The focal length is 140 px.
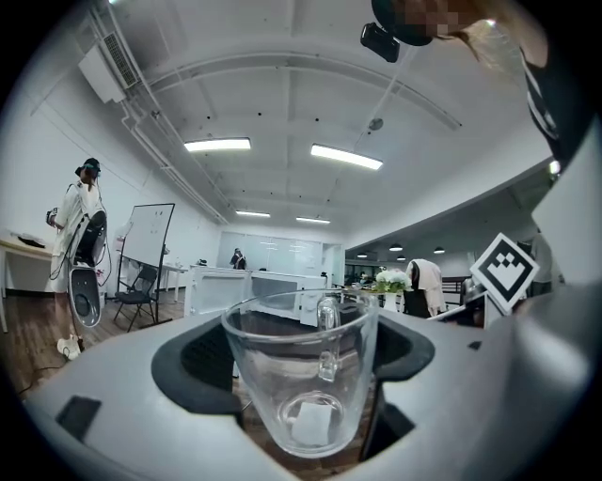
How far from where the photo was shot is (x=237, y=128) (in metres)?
2.45

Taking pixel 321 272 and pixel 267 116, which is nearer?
pixel 267 116

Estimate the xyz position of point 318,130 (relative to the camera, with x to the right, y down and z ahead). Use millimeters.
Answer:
(373, -2285, 2472)

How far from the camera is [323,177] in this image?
405.1 centimetres

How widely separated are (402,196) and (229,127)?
4.38 metres

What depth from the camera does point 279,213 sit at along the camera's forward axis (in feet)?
20.54

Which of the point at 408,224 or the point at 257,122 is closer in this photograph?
the point at 257,122

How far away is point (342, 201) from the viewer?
17.281ft

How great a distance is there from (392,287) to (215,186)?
469.2cm

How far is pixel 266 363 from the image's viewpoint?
5.9 cm

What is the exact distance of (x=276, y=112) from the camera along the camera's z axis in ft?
6.94

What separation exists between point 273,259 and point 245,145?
4423mm

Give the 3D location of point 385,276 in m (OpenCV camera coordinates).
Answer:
(0.420, 0.177, 0.631)

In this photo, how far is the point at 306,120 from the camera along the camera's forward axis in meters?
2.28

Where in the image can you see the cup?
(301, 375)

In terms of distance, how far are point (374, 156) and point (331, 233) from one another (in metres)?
3.83

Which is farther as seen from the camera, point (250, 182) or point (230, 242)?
point (230, 242)

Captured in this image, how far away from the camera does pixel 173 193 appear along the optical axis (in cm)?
297.1
